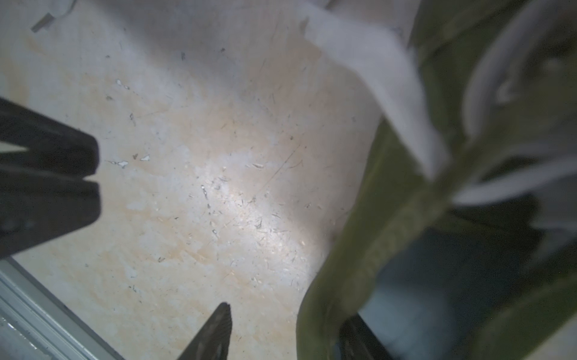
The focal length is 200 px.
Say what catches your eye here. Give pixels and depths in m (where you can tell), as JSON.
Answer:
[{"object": "bare counter", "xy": [187, 187], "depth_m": 0.150}, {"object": "olive shoe", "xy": [358, 249]}, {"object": "insole", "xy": [437, 280]}]

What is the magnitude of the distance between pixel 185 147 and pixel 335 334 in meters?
0.138

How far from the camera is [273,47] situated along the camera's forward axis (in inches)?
4.46

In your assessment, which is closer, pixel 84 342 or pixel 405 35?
pixel 405 35

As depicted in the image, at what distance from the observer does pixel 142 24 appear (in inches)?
4.99

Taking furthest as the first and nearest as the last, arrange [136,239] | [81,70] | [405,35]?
[136,239] > [81,70] > [405,35]

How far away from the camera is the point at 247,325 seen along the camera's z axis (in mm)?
172

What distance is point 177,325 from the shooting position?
0.192m

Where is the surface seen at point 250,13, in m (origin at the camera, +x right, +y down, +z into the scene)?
(-0.019, -0.090, 0.111)

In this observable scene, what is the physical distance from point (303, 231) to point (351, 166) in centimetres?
5.1

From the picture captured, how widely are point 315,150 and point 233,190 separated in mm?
62

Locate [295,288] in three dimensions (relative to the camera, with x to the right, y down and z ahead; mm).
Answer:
(7, 69, 151)

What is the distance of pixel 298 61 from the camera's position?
0.368 ft

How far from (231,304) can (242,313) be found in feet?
0.037

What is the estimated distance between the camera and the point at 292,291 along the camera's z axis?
0.500 ft

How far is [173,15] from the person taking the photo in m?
0.121

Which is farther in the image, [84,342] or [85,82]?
[84,342]

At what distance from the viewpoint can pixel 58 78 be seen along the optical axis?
15.1cm
